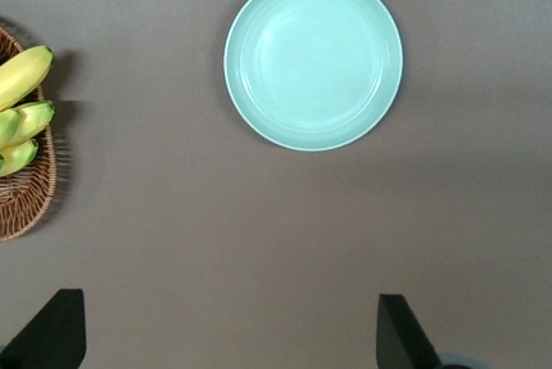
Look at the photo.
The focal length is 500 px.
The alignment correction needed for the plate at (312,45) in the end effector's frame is 6.6 cm to the right and 12.7 cm up.
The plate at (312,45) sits 44.3 cm from the gripper's fingertips.
